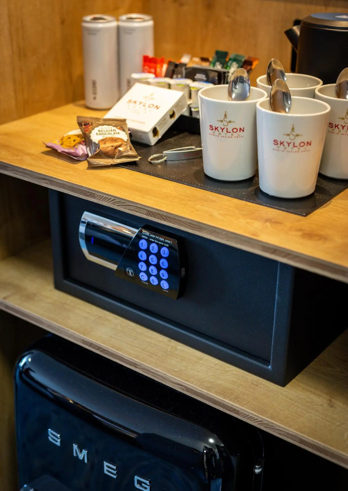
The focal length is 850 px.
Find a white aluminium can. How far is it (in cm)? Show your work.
Pixel: (100, 61)
Opposite edges: (98, 14), (101, 108)
Apparent size = sqrt((101 - 98)**2 + (108 - 14)**2) = 94 px
Actual size ~ 15.0 cm
Distance from the camera = focal length * actual size / apparent size = 850 * 15.0 / 94 = 135.6 cm
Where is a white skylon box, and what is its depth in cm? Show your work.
Pixel: (149, 111)
Opposite edges: (106, 117), (186, 103)
Apparent size = sqrt((186 - 106)**2 + (117 - 103)**2) = 81 px
Actual size ~ 11.7 cm
Distance from the camera = focal length * actual size / apparent size = 850 * 11.7 / 81 = 122.8 cm
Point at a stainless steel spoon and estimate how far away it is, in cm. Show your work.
Pixel: (280, 97)
Opposite edges: (278, 78), (281, 112)
Apparent size = sqrt((281 - 278)**2 + (112 - 78)**2) = 34 px
Actual size ~ 4.1 cm
Distance from the camera = focal length * actual size / apparent size = 850 * 4.1 / 34 = 102.5 cm
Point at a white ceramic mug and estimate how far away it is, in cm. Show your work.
Pixel: (290, 146)
Opposite edges: (281, 197), (299, 97)
Apparent size = sqrt((299 - 281)**2 + (197 - 97)**2) = 102 px
Actual size ~ 12.1 cm
Distance from the camera = focal length * actual size / apparent size = 850 * 12.1 / 102 = 100.8 cm
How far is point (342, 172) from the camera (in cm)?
109.1
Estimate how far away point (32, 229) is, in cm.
139.5
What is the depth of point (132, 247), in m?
1.13
